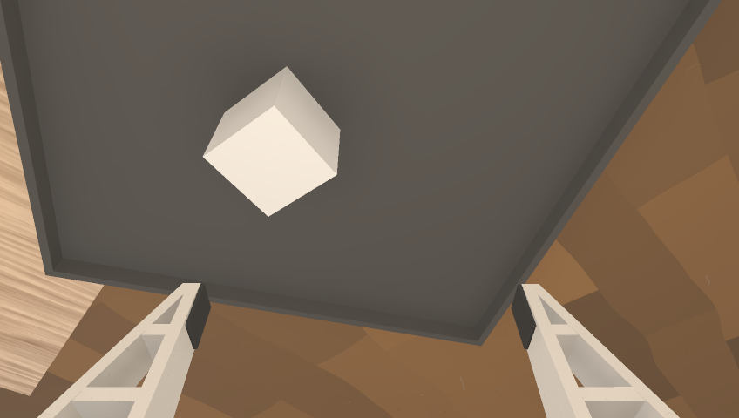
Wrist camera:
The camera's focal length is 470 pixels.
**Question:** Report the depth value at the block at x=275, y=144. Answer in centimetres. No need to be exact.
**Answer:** 17 cm.

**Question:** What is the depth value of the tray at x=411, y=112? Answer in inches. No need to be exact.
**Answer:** 8 in.

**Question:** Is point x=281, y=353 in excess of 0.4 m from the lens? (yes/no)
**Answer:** No.

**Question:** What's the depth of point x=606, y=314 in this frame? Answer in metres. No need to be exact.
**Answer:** 0.29 m.

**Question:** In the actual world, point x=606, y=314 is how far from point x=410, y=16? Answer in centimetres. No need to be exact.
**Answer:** 22 cm.

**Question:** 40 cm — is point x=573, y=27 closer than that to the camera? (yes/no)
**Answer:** Yes.

